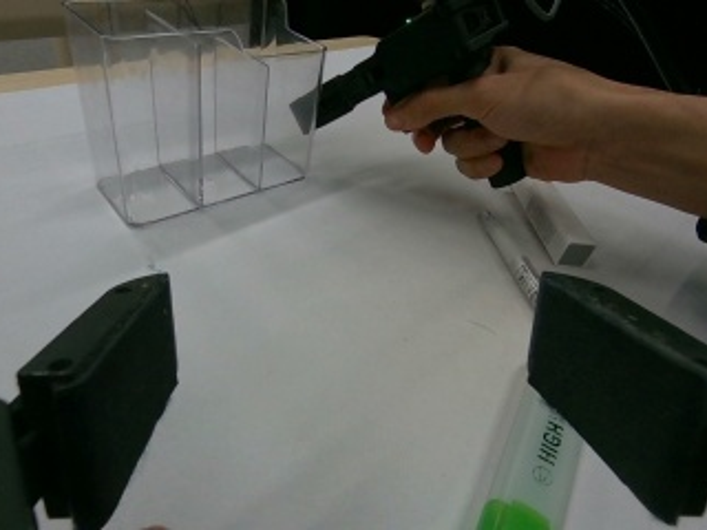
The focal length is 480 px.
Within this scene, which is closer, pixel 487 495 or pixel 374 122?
pixel 487 495

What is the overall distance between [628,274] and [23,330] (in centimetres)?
33.3

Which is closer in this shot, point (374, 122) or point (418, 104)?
point (418, 104)

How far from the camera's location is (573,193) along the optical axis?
1.272ft

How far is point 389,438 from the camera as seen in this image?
0.620 feet

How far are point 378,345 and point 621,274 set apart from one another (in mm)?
179

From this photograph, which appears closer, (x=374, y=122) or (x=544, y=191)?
(x=544, y=191)

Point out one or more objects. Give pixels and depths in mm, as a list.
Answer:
- green marker [535, 469]: 176 mm

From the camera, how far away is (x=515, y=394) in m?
0.22

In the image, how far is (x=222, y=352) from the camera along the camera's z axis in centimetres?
20.5

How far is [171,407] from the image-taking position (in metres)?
0.18

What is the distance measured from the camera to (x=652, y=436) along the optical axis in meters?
0.07

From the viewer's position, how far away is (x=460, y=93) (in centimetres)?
27.2

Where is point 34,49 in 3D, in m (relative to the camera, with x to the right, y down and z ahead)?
(-1.078, -0.728, 1.525)

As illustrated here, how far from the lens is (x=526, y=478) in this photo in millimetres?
172

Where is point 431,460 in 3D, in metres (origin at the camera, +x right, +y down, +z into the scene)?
(0.029, 0.075, 0.186)

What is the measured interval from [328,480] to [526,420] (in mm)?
82

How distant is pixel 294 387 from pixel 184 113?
145mm
